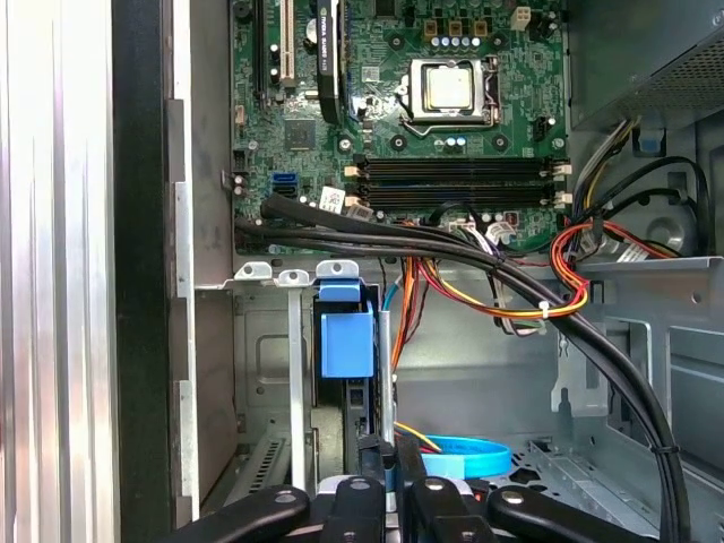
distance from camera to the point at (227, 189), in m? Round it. 0.31
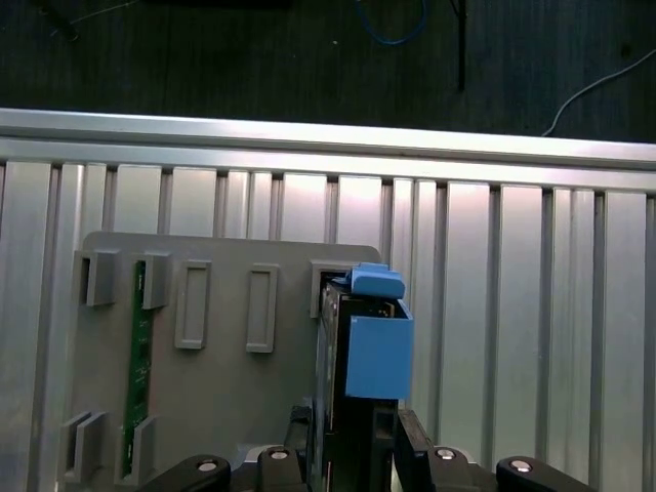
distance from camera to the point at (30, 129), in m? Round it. 0.28
